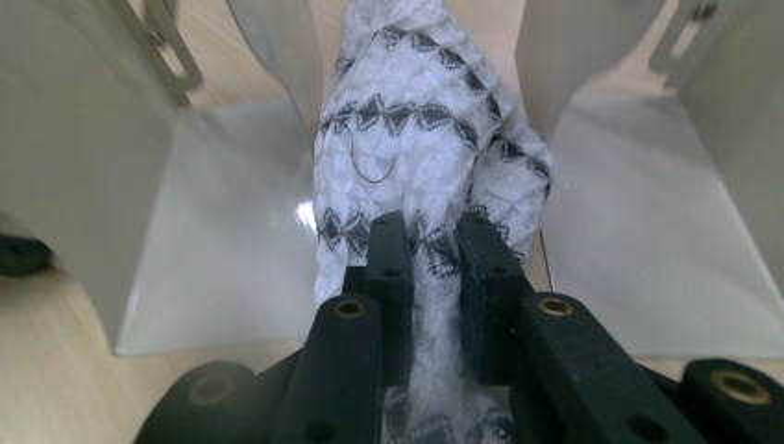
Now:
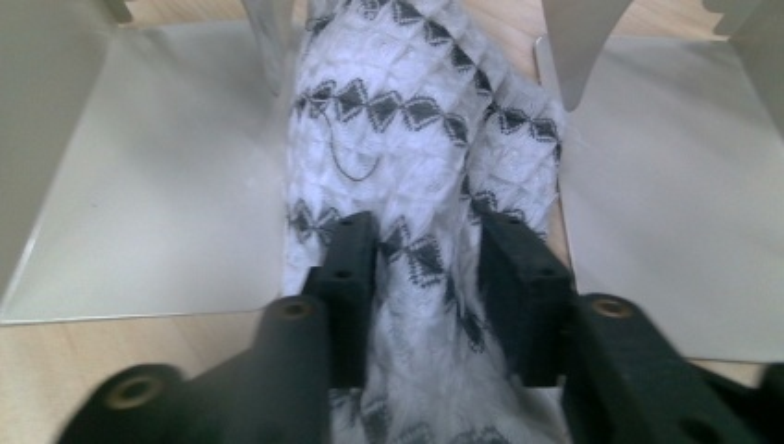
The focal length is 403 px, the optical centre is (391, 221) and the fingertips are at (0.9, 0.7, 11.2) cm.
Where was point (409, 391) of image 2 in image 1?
[429, 380]
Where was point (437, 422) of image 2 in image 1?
[455, 415]
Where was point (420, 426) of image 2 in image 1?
[439, 418]
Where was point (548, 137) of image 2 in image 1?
[542, 174]
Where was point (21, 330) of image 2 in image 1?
[136, 360]
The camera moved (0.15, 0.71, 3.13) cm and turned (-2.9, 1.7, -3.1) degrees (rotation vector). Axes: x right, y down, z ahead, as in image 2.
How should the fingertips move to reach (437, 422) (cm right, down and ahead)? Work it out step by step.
Same point in image 1: (455, 415)
Lens distortion: small
Corrected for the turn = (455, 415) rotated by (2.9, -1.7, 3.1) degrees = (432, 393)
Parallax in y = 393 − 422 = -29 px
Pixels from centre = 393 − 221 = 172 px
Depth = (focal length × move down − pixels from centre × move ahead) / parallax = (403 × 0.71 − 172 × 3.13) / (-29) = (286.13 − 538.36) / (-29) = -252.23 / (-29) = 8.7 cm
Right of the camera = (x − centre x) × depth / focal length = (437 − 391) × 8.7 / 403 = 1.0 cm
Down from the camera = (y − centre y) × depth / focal length = (422 − 221) × 8.7 / 403 = 4.3 cm
From the fingertips = (right, down, depth) − fingertips = (1.0, 4.3, 8.7) − (0.9, 0.7, 11.2) = (0.1, 3.6, -2.5) cm
Between the fingers? no
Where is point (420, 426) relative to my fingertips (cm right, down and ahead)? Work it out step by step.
Same point in image 1: (439, 418)
Lens distortion: small
Corrected for the turn = (439, 418) rotated by (2.9, -1.7, 3.1) degrees = (416, 395)
Parallax in y = 395 − 426 = -31 px
Pixels from centre = 395 − 221 = 174 px
Depth = (focal length × move down − pixels from centre × move ahead) / parallax = (403 × 0.71 − 174 × 3.13) / (-31) = (286.13 − 544.62) / (-31) = -258.49 / (-31) = 8.3 cm
Right of the camera = (x − centre x) × depth / focal length = (420 − 391) × 8.3 / 403 = 0.6 cm
Down from the camera = (y − centre y) × depth / focal length = (426 − 221) × 8.3 / 403 = 4.2 cm
From the fingertips = (right, down, depth) − fingertips = (0.6, 4.2, 8.3) − (0.9, 0.7, 11.2) = (-0.3, 3.5, -2.9) cm
Between the fingers? no
